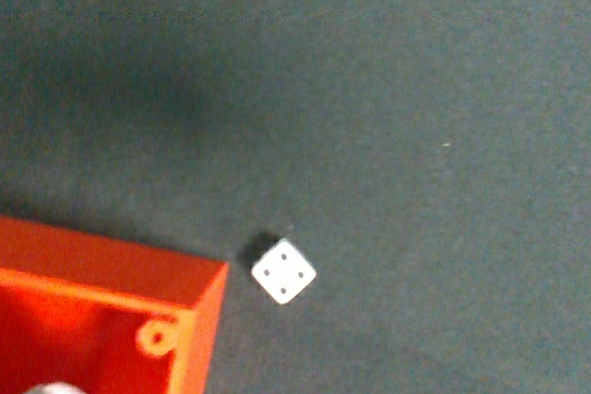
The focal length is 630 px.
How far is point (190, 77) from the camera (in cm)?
23.3
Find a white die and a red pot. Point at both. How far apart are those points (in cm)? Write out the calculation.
White die: pixel (284, 272), depth ≈ 21.7 cm
Red pot: pixel (76, 328), depth ≈ 23.3 cm
Difference in the image plane ≈ 7.9 cm
Depth difference = 23.3 − 21.7 = 1.6 cm
Straight-line distance = √(difference in the image plane² + depth difference²) = √(7.9² + 1.6²) = 8.1 cm
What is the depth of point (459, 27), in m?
0.230
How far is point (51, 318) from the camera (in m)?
0.233
